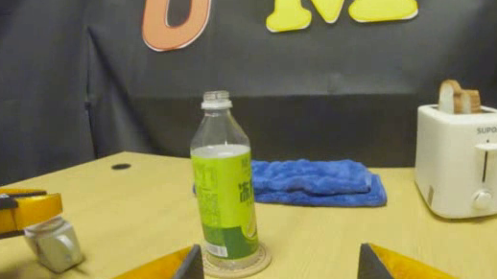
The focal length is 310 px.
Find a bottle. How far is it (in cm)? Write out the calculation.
Position in the image: (222, 143)
Endpoints: (195, 183), (251, 177)
Size in the image = sqrt((251 - 195)^2 + (183 - 177)^2) = 56 px
Real size: about 5.5 cm
Depth = focal length * real size / size in the image = 310 * 5.5 / 56 = 30.4 cm
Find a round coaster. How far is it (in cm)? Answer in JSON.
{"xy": [260, 265], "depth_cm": 30.2}
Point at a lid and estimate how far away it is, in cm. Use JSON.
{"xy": [217, 102], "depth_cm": 29.5}
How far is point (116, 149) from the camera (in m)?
1.01
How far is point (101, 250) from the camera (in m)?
0.31
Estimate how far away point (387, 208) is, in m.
0.43
